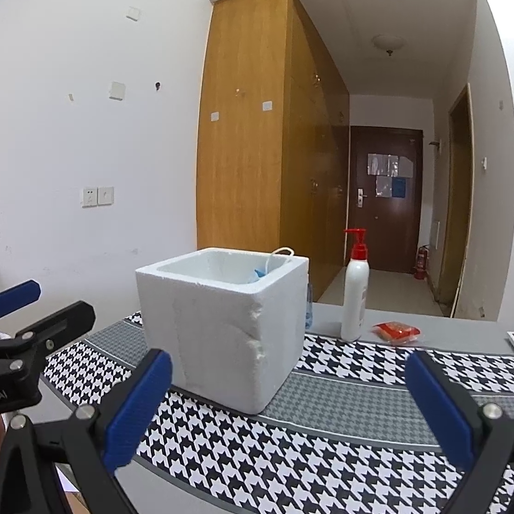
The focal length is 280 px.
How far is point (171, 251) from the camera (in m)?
1.573
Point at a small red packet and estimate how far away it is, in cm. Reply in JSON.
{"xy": [395, 330], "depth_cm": 48.4}
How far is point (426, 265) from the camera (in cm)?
348.6
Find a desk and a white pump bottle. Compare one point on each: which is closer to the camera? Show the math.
Desk: at (361, 422), depth ~ 29.4 cm
White pump bottle: at (355, 300), depth ~ 47.0 cm
Comparison: 29.4 < 47.0
Closer to the camera: desk
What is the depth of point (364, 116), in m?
3.475
